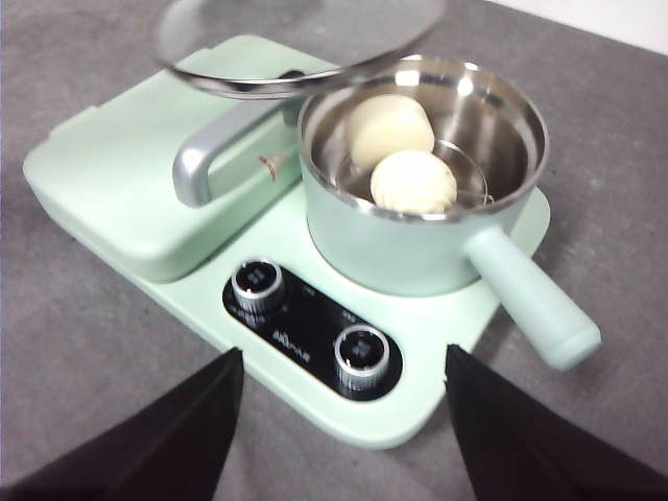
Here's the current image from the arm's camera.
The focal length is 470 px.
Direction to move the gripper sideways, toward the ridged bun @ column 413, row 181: right.
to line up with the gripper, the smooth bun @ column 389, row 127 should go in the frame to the left.
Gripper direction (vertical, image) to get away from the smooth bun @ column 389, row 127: down.
